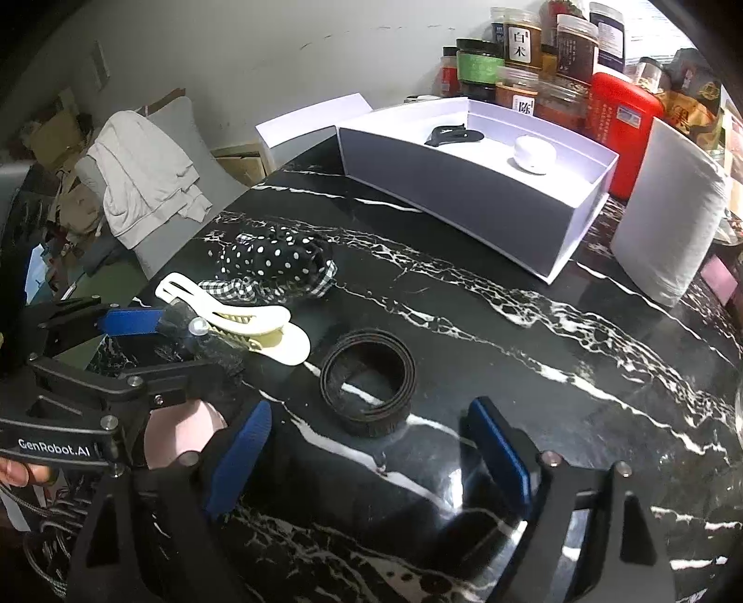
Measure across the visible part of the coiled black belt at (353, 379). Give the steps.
Physical span ≈ 3.9 cm
Endpoints: (321, 372), (413, 392)
Apparent span = √((413 − 321)² + (392 − 372)²) = 94 px
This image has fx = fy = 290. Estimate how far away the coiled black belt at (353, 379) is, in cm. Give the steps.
Depth = focal length × physical span ÷ apparent span = 290 × 3.9 ÷ 94 = 12.0 cm
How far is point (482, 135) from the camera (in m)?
0.296
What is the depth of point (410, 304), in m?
0.166
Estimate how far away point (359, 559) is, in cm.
9.0
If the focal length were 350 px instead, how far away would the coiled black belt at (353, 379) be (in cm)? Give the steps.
Depth = focal length × physical span ÷ apparent span = 350 × 3.9 ÷ 94 = 14.5 cm
